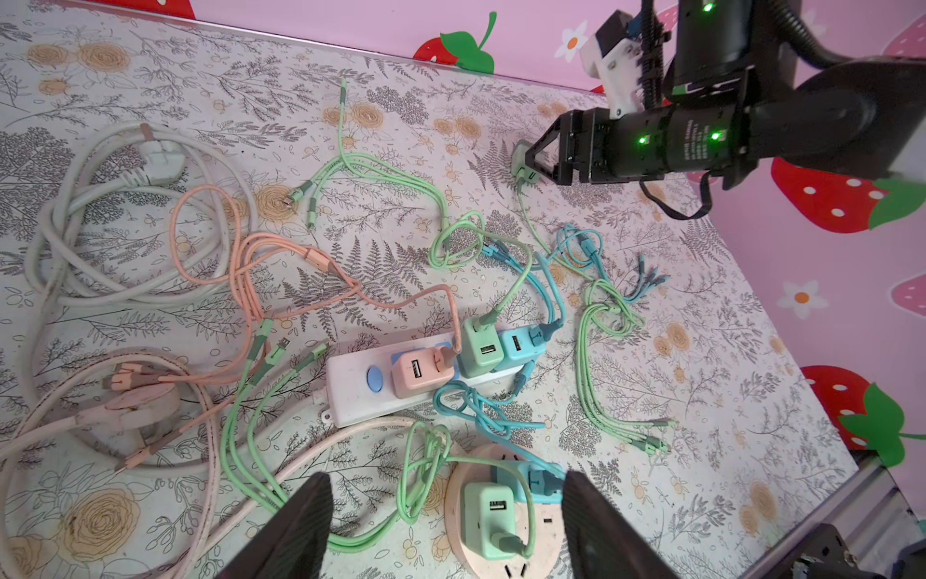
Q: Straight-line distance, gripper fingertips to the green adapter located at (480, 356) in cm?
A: About 16.7 centimeters straight-line.
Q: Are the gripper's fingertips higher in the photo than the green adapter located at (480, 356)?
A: No.
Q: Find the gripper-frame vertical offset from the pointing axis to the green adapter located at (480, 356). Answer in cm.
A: The up/down offset of the green adapter located at (480, 356) from the tool axis, in gripper coordinates, is 6.4 centimeters down.
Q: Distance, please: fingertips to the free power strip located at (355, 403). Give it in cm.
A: roughly 18.2 centimeters
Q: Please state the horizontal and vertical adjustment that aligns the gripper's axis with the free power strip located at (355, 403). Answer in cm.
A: You'd move 7.3 centimeters to the left and 9.4 centimeters down.
